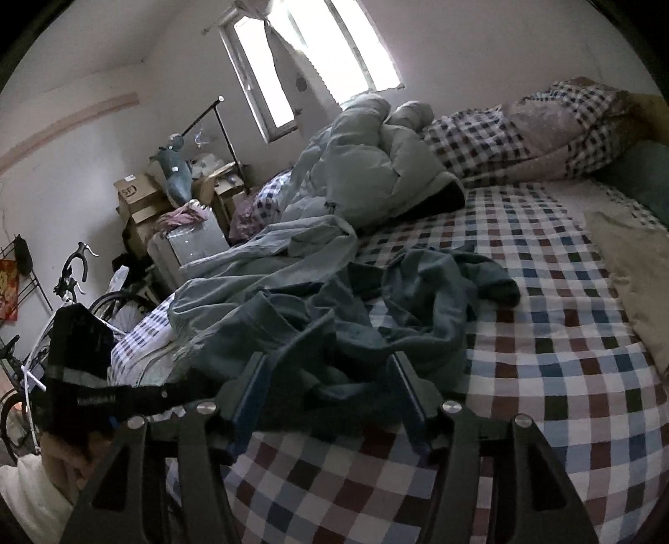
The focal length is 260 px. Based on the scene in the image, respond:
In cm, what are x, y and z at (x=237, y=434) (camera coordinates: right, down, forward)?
(-3.0, 4.6, 6.9)

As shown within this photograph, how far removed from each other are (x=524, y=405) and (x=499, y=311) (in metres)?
0.142

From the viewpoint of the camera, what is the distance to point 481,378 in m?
0.194

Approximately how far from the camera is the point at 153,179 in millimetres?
1390

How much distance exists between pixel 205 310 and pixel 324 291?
9.23 inches

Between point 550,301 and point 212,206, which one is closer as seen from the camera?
point 550,301

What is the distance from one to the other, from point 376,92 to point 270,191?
30.88 inches

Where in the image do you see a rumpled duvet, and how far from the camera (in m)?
[376,168], 0.499 m

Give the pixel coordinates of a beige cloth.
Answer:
(636, 268)

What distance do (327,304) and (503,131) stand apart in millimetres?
738

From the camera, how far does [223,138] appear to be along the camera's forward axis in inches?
57.06

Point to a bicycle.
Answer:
(71, 285)

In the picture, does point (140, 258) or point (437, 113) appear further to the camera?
point (140, 258)

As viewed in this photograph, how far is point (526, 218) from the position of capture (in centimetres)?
41.3

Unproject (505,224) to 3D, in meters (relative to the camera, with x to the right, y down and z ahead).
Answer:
(0.355, -0.132, 0.419)

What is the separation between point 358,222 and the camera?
1.886 ft

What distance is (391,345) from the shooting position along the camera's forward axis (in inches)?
6.81

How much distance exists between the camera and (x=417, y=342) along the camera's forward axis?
0.167 metres

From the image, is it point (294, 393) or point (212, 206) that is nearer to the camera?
point (294, 393)

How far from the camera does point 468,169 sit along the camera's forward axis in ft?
2.052
